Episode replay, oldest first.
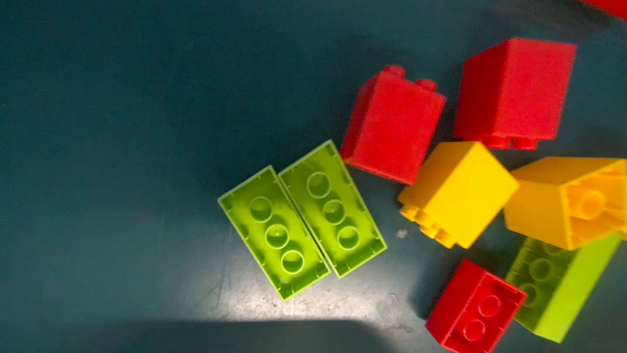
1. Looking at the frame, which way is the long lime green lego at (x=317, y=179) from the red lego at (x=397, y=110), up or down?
down
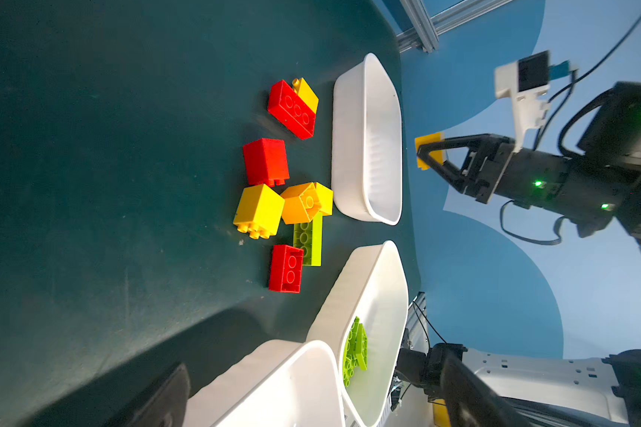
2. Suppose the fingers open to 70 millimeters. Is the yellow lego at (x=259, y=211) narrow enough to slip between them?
yes
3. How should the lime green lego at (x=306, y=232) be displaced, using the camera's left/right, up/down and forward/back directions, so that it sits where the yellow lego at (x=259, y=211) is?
left: 42 millimeters, then up: 20 millimeters, then back: 71 millimeters
